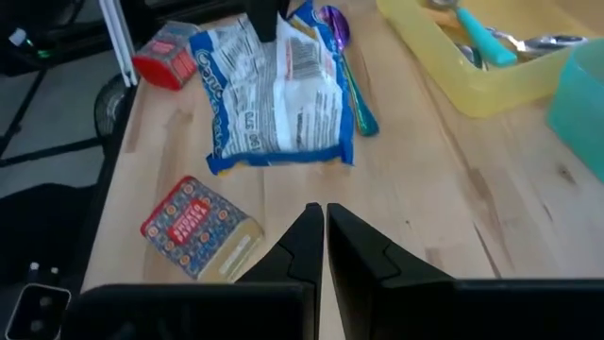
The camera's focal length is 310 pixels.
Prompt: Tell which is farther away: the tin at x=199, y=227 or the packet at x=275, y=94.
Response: That's the tin.

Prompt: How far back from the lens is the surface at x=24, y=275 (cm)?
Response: 25.8 cm from the camera.

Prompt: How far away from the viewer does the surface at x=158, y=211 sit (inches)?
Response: 10.5 in, roughly.

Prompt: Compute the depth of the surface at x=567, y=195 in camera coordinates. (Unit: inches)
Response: I'd estimate 9.6 in.

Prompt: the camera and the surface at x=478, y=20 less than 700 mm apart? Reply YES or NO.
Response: YES.

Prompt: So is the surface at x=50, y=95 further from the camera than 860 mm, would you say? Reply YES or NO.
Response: YES.

